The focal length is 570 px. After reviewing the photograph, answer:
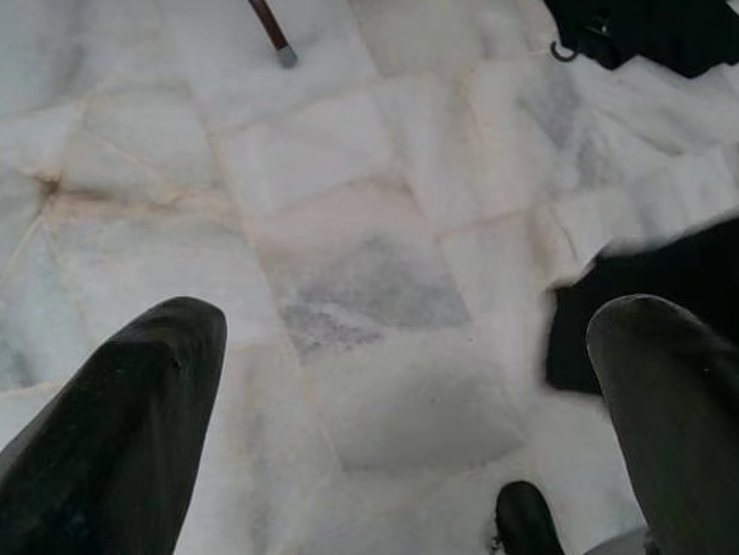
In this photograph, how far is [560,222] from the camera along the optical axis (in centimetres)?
84.5

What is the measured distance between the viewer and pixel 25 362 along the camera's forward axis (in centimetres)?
64.2

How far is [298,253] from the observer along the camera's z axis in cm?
74.3

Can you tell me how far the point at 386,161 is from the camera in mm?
818

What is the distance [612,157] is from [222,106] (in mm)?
602

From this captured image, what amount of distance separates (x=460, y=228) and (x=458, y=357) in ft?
0.610

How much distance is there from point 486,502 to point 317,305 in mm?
319

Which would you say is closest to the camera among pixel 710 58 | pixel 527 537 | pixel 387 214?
pixel 527 537

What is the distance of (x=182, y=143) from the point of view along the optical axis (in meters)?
0.766

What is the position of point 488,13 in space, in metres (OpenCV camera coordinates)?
(0.197, -0.439, 0.947)

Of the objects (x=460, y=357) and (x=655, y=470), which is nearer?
(x=655, y=470)

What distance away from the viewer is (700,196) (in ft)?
2.984

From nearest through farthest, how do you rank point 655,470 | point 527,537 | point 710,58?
point 655,470
point 527,537
point 710,58

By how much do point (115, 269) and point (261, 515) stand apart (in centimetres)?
34.2

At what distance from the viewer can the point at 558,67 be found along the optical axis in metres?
0.938

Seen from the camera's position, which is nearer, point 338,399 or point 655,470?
point 655,470

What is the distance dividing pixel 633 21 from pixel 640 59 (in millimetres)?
64

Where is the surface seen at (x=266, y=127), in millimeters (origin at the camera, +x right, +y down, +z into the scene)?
(-145, -209, 798)

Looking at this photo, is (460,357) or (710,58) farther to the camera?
(710,58)

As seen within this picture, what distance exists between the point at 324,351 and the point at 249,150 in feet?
0.975

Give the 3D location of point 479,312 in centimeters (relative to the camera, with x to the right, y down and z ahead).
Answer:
(14.9, 4.8, 76.7)

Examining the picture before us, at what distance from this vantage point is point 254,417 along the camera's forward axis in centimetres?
66.4

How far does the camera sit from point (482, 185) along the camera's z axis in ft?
2.750
